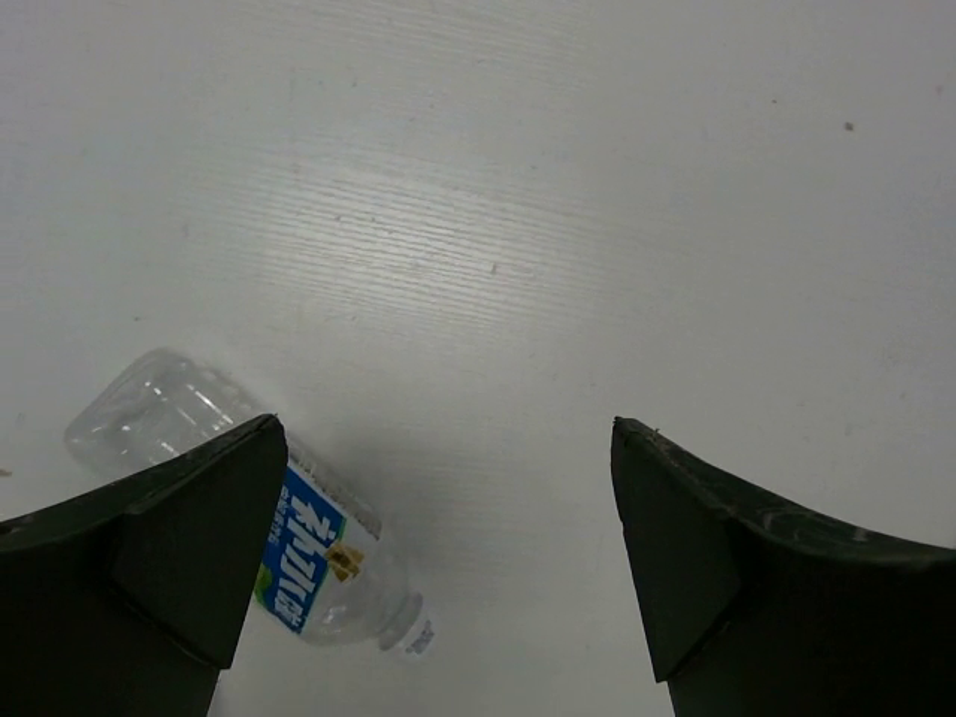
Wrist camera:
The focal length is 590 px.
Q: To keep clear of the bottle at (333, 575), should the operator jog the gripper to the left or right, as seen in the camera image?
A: right
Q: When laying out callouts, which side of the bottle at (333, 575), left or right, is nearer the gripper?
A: right
